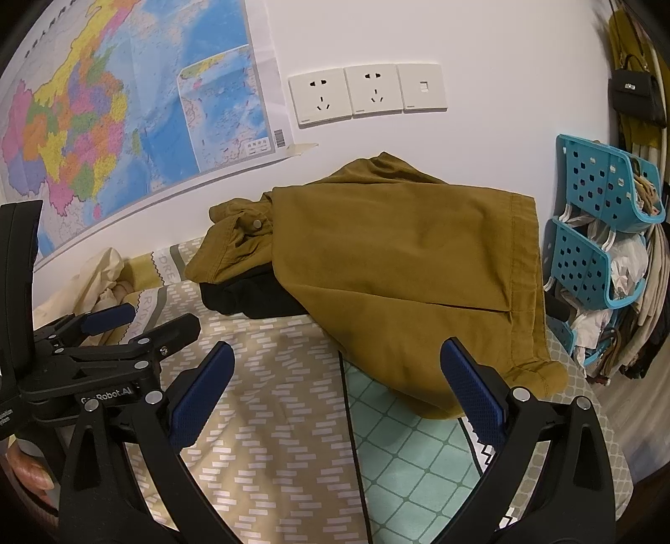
Q1. Next: the point at (207, 370) or the point at (143, 174), which is closer to the camera? Tell me briefly.
A1. The point at (207, 370) is in front.

Q2. Need the farther of the point at (332, 81) and the point at (300, 302) from the camera. Tell me briefly.
A2. The point at (332, 81), it's more distant.

Q3. What's the additional depth of the point at (161, 157) compared with the point at (264, 486) (centimetres)? Tell me briefly.
A3. Just about 21.1 centimetres.

Q4. Find the depth of the point at (410, 193). (in centimetres) Tell me briefly.
A4. Its depth is about 26.4 centimetres.

Q5. Please compute the straight-line distance between the point at (300, 302) and the point at (161, 157). (in centimetres) Tell me briefly.
A5. My estimate is 36.4 centimetres.

